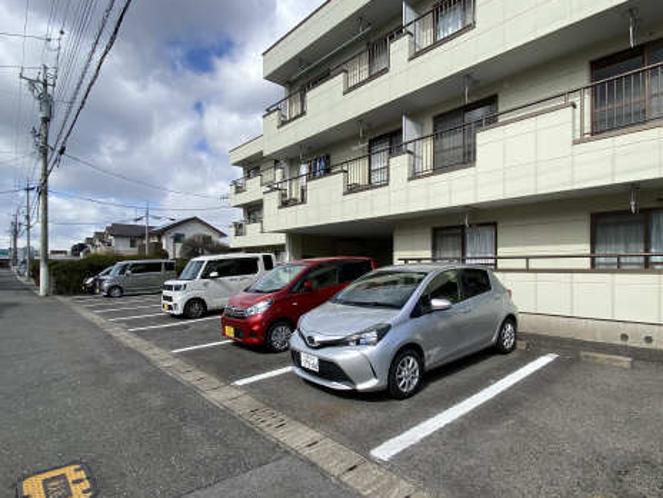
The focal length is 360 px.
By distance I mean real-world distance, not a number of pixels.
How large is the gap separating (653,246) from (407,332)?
5306 mm

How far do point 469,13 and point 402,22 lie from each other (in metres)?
2.50

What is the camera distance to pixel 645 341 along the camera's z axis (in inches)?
215

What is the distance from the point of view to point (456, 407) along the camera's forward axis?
373 centimetres

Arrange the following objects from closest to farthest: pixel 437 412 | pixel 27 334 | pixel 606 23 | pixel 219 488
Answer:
pixel 219 488 < pixel 437 412 < pixel 606 23 < pixel 27 334

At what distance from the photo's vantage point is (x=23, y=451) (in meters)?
3.07

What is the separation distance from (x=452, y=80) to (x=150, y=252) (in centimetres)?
4477

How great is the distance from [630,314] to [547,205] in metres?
2.70

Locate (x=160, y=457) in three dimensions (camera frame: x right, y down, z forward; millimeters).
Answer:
(-1403, 1727, 2948)

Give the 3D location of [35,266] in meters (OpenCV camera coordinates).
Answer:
(-25.41, 1.68, 32.10)

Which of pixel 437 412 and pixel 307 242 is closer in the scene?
pixel 437 412

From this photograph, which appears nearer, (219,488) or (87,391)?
(219,488)

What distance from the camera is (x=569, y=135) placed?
6.26 meters

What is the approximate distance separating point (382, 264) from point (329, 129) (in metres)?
7.09

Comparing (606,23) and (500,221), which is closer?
(606,23)

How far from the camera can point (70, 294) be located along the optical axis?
19.0 meters

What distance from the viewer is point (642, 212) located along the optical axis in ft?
20.8

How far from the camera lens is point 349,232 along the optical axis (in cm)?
1359

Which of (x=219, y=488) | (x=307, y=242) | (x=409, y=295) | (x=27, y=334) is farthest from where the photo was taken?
(x=307, y=242)

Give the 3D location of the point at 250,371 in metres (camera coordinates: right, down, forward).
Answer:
(-1.15, 1.77, 5.16)

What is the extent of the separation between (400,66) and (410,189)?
314 cm

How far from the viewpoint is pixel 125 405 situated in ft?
13.3

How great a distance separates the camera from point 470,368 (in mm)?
4964
